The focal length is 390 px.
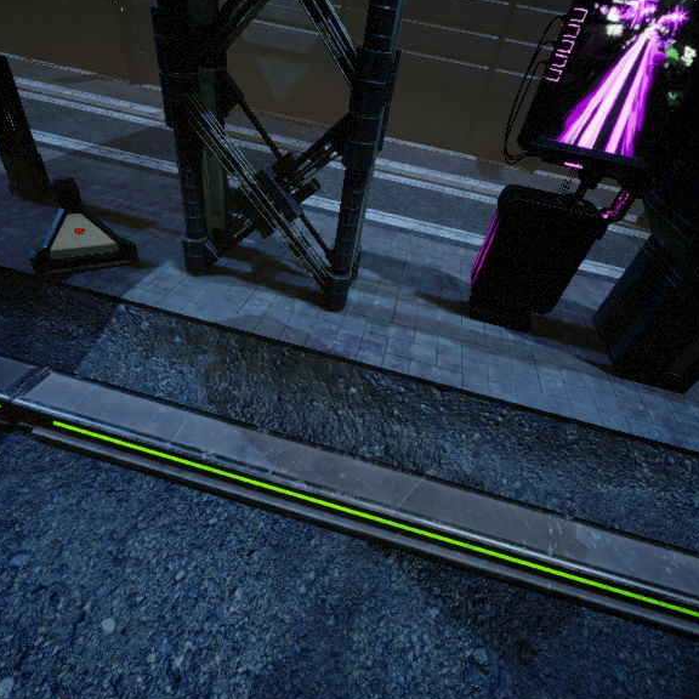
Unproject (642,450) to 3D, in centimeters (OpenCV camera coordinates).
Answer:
(429, 148, 579)

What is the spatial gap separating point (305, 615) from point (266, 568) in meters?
0.67

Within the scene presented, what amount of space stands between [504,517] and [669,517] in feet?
9.47

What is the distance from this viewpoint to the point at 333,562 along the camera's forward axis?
4.80 metres

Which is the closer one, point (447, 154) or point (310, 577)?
point (310, 577)

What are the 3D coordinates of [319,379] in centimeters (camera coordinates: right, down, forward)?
(-47, 46, 610)

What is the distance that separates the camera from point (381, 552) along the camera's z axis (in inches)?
196

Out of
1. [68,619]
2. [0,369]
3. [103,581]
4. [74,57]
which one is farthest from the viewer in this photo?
[74,57]

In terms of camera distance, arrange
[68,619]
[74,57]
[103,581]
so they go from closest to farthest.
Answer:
[68,619], [103,581], [74,57]

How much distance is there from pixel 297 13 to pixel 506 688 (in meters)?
20.2

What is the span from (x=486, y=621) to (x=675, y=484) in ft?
11.8

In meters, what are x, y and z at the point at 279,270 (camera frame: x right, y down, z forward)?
(-1.37, -1.56, 7.55)

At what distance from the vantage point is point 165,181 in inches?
388

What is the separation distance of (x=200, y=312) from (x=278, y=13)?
606 inches

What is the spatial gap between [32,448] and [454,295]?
7367 mm

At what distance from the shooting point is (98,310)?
20.7ft

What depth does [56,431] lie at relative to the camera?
17.3 ft

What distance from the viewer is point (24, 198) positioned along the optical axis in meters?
8.09

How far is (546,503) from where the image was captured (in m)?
5.71

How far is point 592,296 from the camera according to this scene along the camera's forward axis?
8.74m

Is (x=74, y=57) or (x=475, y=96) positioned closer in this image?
(x=475, y=96)

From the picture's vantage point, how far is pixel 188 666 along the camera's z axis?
3.87 metres

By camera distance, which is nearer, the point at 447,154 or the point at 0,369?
the point at 0,369
